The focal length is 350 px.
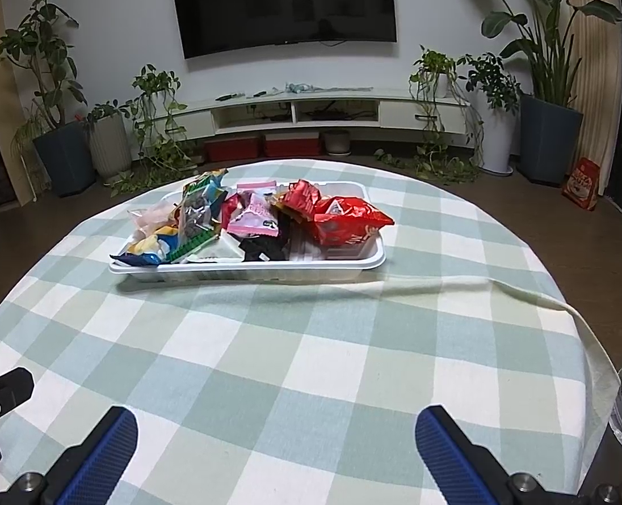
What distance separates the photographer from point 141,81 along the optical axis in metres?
1.83

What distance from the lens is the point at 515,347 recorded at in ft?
0.81

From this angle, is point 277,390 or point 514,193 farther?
point 514,193

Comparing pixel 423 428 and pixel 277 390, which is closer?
pixel 423 428

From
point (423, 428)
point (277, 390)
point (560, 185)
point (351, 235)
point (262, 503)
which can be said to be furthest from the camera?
point (560, 185)

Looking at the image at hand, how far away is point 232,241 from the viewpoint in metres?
0.33

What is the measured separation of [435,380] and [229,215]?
9.72 inches

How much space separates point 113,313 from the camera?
1.000ft

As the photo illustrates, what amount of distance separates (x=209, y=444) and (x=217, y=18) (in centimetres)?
239.4

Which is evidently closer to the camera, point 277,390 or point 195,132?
point 277,390

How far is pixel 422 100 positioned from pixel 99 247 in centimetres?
189.3

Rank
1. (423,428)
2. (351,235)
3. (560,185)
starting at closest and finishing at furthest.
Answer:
(423,428), (351,235), (560,185)

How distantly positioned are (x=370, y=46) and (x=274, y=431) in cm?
231.4

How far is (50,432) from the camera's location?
18.6cm

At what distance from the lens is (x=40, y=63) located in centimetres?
172.1

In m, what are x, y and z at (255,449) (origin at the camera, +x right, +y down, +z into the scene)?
(-0.033, 0.121, 0.189)

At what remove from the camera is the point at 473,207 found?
1.539 feet

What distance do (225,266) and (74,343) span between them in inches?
6.65

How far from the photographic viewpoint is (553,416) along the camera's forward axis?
0.19 meters

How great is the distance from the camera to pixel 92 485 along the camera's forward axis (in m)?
0.06

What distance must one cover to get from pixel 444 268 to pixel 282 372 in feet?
0.66

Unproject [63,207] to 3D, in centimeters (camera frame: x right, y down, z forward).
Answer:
(-168.4, -38.9, 196.2)

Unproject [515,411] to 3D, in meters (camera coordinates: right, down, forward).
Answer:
(0.150, 0.104, 0.199)
